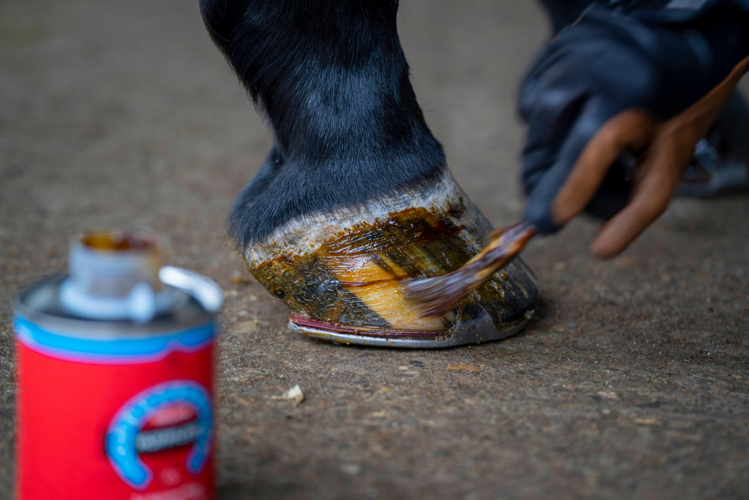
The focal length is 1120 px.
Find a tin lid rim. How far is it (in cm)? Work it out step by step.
Position in the image: (100, 325)
Opposite edges: (13, 311), (211, 321)
Size in pixels = √((211 − 13)² + (321 − 311)²) = 198 px
Real size ≈ 7.8 cm
Depth = focal length × real size ÷ size in pixels = 1120 × 7.8 ÷ 198 = 44.1 cm
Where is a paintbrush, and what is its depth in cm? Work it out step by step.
Position in the image: (470, 273)
Opposite edges: (416, 306), (534, 228)
Size in pixels = √((534 − 416)² + (306 − 228)²) = 141 px
Real size ≈ 7.4 cm
Depth = focal length × real size ÷ size in pixels = 1120 × 7.4 ÷ 141 = 58.8 cm
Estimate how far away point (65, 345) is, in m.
0.44
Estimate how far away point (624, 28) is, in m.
0.54
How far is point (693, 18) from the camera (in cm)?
54.6
